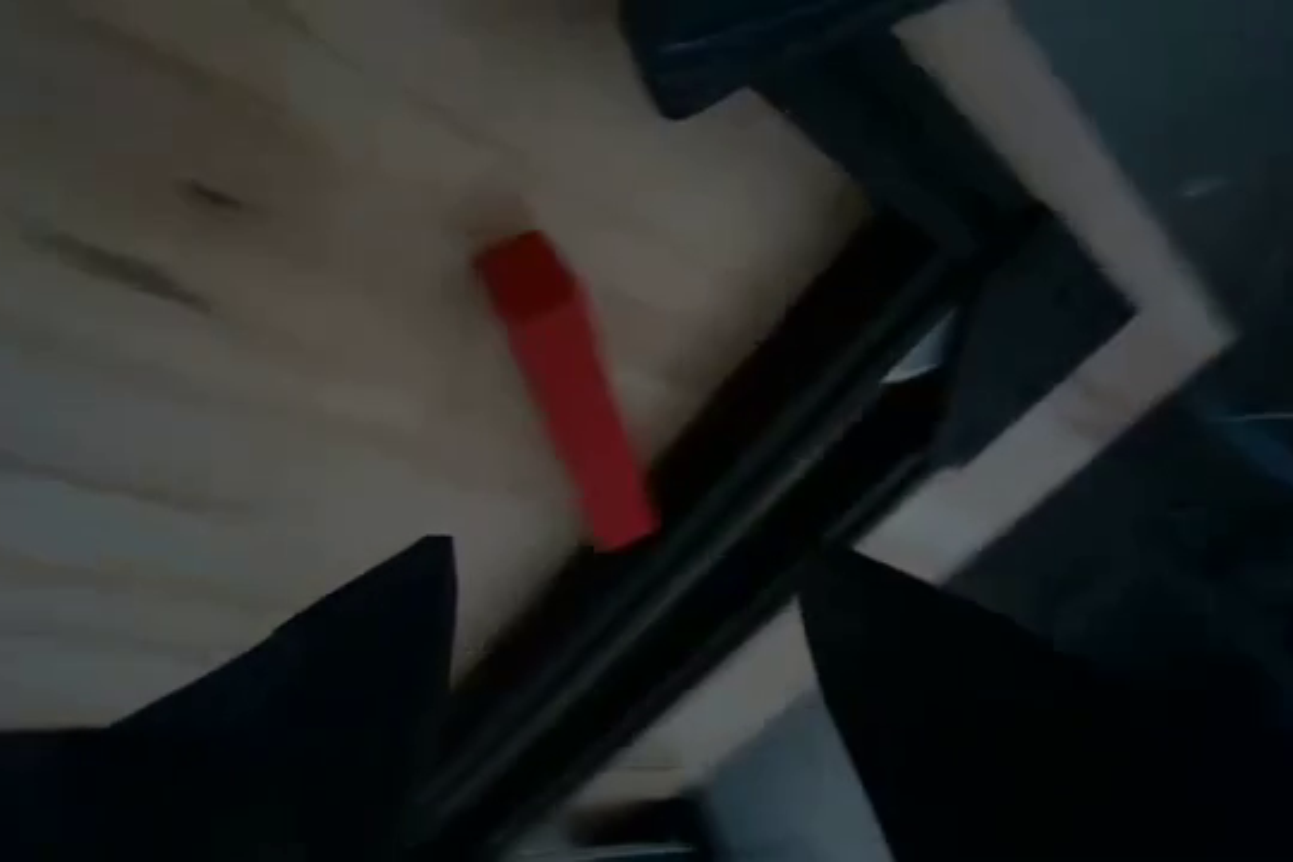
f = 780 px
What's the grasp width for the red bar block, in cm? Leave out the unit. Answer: 1.4
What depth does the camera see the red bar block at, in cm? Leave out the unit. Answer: 14.8
